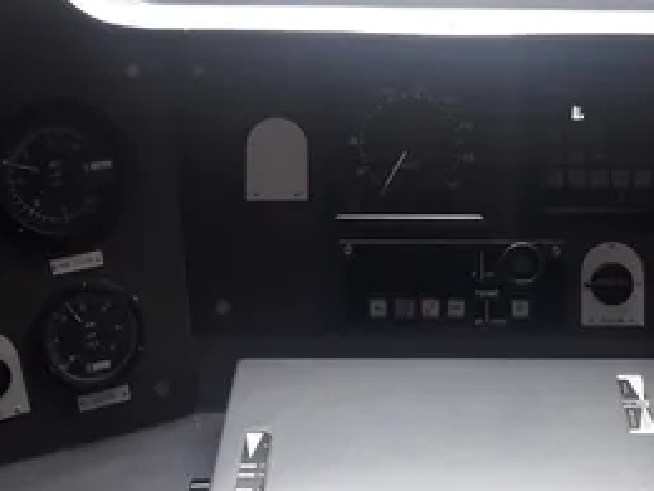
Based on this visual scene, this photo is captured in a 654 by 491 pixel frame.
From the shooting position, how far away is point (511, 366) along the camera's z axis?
5.07ft

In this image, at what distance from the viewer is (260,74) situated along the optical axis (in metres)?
1.63

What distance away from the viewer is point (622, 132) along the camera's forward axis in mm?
1627

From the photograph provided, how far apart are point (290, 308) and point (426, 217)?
0.24m

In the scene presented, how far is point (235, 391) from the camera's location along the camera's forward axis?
1.51 m

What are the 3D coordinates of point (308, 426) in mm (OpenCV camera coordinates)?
(-20, 207, 1427)

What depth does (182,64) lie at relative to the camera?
1624mm

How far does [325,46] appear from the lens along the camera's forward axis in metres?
1.55

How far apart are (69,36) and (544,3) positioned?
646 millimetres

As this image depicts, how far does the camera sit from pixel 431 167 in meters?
1.67

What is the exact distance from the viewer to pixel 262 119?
1.66 m

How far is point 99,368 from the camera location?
171 cm

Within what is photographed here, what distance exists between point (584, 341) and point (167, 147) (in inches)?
25.3

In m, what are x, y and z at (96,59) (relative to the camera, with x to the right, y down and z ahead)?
(-0.30, -0.24, 1.61)

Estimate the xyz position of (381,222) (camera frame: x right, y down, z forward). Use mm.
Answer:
(76, -32, 1693)

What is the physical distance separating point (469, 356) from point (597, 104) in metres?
0.40

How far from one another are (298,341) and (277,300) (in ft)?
0.22

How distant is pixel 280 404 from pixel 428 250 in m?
0.35
